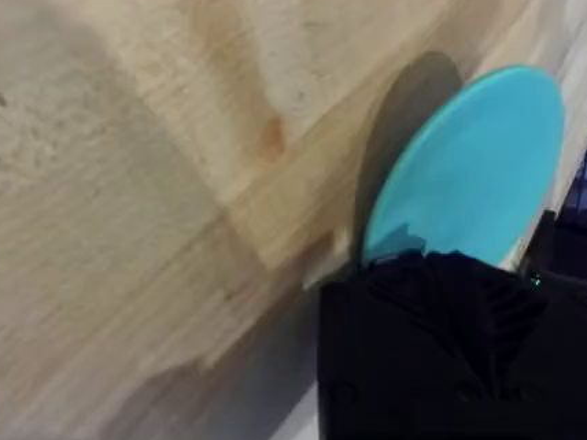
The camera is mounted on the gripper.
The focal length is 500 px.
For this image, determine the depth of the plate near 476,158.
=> 187 mm
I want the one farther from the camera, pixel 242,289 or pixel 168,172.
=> pixel 242,289
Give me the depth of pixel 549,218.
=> 510 mm
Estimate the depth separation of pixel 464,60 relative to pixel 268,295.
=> 84 mm
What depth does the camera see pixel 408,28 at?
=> 177 mm
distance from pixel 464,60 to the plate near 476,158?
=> 65 mm
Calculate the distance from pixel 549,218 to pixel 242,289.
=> 468 mm
